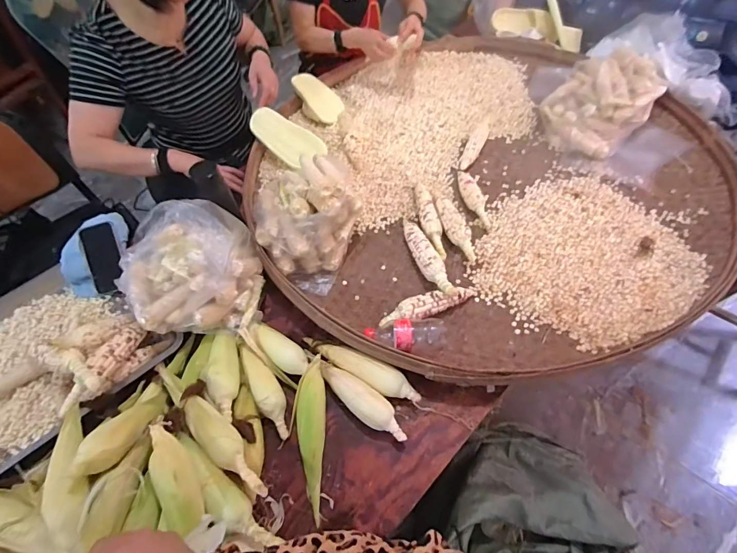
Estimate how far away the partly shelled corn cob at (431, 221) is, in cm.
96.1
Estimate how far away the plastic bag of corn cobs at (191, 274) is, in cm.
80.9
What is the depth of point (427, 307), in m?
0.821
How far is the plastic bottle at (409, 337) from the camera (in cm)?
79.8
